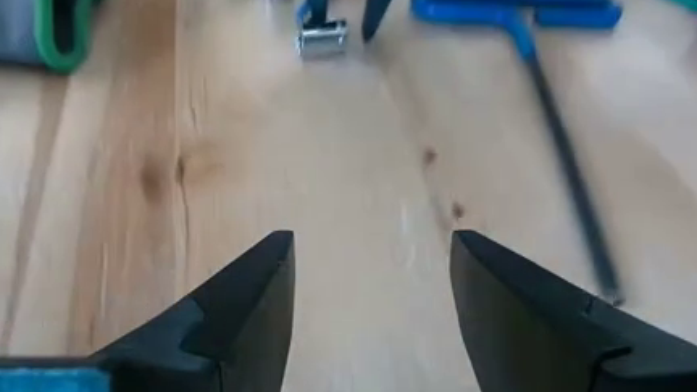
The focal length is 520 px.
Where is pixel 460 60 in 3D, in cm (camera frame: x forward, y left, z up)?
(23.3, -5.0, 6.1)

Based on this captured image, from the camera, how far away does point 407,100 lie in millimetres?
213

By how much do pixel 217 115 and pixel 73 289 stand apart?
83 millimetres

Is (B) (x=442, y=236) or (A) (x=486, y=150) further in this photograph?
(A) (x=486, y=150)

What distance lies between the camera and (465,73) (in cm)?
22.7

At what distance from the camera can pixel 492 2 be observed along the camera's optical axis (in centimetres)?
25.9

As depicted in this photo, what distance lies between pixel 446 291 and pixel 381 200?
0.125 feet

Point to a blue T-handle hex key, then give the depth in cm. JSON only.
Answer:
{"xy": [520, 28], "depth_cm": 24.2}

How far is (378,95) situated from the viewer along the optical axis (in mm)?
214

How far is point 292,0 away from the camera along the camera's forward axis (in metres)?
0.263

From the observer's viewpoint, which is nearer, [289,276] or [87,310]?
[289,276]

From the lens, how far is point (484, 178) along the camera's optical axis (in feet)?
0.610

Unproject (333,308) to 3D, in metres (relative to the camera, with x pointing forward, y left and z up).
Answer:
(0.150, 0.004, -0.032)

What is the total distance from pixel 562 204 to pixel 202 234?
0.393 ft

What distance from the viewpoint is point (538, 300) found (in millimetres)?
75

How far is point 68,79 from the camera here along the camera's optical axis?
0.701 ft

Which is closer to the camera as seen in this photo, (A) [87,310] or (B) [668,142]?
(A) [87,310]

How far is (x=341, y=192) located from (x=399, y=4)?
133 mm
